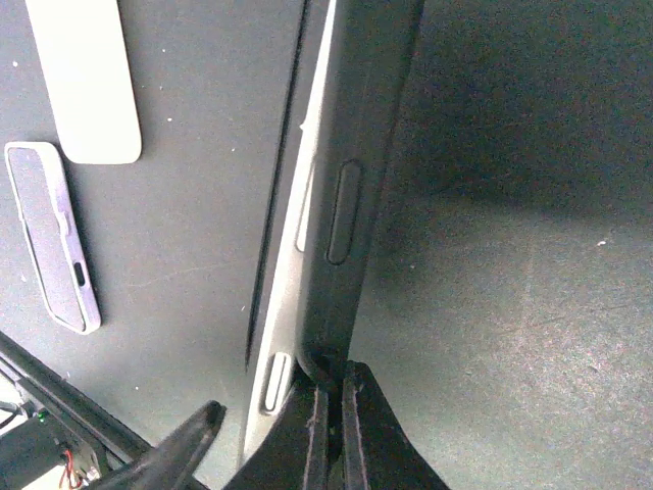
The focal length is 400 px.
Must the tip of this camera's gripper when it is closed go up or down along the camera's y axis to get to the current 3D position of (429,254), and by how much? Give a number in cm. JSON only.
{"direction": "up", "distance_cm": 3.0}

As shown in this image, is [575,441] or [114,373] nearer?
[575,441]

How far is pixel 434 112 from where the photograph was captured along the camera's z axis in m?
0.128

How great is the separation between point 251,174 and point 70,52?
0.139 metres

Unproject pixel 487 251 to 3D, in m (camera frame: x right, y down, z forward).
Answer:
(0.054, 0.002, 0.131)

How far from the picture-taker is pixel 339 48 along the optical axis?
0.220 feet

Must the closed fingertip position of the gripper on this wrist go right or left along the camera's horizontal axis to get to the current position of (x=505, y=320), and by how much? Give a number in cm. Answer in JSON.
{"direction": "right", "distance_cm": 5.9}

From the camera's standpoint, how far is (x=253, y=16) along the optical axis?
15.7 cm

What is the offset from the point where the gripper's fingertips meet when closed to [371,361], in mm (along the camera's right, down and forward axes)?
(19, 17, 77)

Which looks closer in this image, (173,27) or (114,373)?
(173,27)

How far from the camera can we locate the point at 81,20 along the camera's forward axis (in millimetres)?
208

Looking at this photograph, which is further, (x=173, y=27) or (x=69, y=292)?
(x=69, y=292)

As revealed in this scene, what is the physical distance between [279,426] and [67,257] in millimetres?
299

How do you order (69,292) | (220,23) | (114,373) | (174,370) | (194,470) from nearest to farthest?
(194,470) < (220,23) < (174,370) < (69,292) < (114,373)

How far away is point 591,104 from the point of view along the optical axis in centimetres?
10.4

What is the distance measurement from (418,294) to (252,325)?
99mm

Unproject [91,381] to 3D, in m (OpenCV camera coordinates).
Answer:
(-0.222, 0.129, 0.379)

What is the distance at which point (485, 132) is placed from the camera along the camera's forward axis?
0.397 ft

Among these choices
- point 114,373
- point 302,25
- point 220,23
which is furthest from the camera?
point 114,373

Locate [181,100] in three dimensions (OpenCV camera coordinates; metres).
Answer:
(-0.069, -0.071, 0.195)

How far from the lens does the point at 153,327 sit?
0.276 m

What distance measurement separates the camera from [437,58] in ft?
0.402

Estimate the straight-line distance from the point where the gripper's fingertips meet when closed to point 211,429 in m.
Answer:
0.034

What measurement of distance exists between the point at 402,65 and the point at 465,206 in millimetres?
71

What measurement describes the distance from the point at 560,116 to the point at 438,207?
4.4cm

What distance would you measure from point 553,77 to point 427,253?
0.066 meters

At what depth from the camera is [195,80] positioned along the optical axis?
0.185 m
